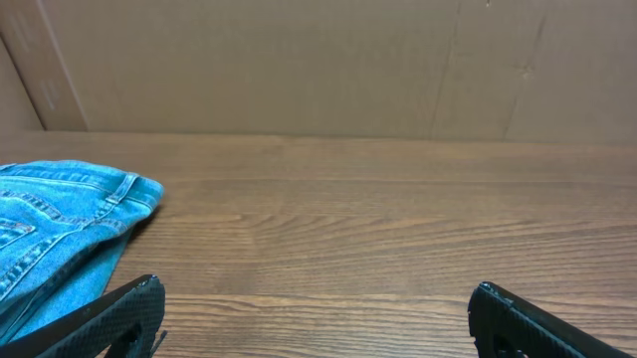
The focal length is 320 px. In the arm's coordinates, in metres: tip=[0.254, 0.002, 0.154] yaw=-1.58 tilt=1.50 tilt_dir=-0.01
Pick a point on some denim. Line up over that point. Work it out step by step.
Denim: at (74, 203)
Going straight down, the gripper lands: below the image
Error right in the image ~ -0.253 m
Error up in the image ~ 0.214 m
Image right, in the arm's axes = (cos(yaw), sin(yaw)) = (cos(-1.58), sin(-1.58)) = (-0.009, -1.000)
Image up, in the arm's axes = (-sin(yaw), cos(yaw)) = (1.000, -0.009)
Move = error right * image right + error up * image up = -0.253 * (-0.009, -1.000) + 0.214 * (1.000, -0.009) = (0.216, 0.251) m
Target = tip + move = (0.254, 0.002) + (0.216, 0.251) = (0.470, 0.253) m
Distance to move = sqrt(0.216**2 + 0.251**2) = 0.331 m
Lined up before the move (within 0.02 m)? 0.331 >= 0.02, so no
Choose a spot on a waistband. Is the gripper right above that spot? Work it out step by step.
Waistband: at (101, 177)
Going straight down, the gripper lands: below the image
Error right in the image ~ -0.244 m
Error up in the image ~ 0.252 m
Image right, in the arm's axes = (cos(yaw), sin(yaw)) = (cos(-1.58), sin(-1.58)) = (-0.009, -1.000)
Image up, in the arm's axes = (-sin(yaw), cos(yaw)) = (1.000, -0.009)
Move = error right * image right + error up * image up = -0.244 * (-0.009, -1.000) + 0.252 * (1.000, -0.009) = (0.254, 0.242) m
Target = tip + move = (0.254, 0.002) + (0.254, 0.242) = (0.508, 0.244) m
Distance to move = sqrt(0.254**2 + 0.242**2) = 0.351 m
Lined up (within 0.02 m)? 0.351 >= 0.02, so no
